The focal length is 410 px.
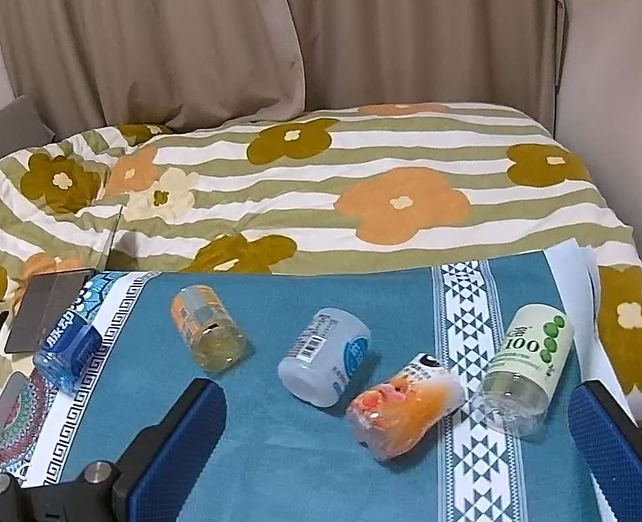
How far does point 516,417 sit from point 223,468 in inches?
10.19

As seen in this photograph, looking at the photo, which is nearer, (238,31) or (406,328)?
(406,328)

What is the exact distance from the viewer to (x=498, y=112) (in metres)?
1.19

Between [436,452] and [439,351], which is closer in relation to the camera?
[436,452]

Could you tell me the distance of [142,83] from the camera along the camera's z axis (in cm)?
142.9

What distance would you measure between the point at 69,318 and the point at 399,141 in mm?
910

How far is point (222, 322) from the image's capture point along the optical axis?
390 mm

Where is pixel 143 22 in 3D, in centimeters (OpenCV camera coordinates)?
(-71.5, -88.5, 125.9)

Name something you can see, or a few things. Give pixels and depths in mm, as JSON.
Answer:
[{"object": "blue-label cup", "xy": [67, 348], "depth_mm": 407}, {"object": "teal cloth", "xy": [326, 488], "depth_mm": 302}, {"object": "flowered striped cover", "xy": [326, 187], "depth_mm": 969}, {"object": "pale blue cup", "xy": [326, 364], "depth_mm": 332}, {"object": "orange peach-print cup", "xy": [403, 406], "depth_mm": 288}, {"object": "orange-label cup", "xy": [206, 320], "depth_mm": 389}]

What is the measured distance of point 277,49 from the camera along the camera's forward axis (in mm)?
1179

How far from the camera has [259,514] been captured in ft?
0.96

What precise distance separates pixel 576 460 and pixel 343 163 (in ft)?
2.92

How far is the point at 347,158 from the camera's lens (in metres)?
1.04

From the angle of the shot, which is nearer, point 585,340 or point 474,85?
point 585,340

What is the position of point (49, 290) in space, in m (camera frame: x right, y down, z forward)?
(-0.704, 0.068, 0.882)

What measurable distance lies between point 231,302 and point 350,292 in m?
0.14

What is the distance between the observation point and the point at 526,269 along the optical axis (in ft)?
1.44

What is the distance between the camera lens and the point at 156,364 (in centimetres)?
43.4
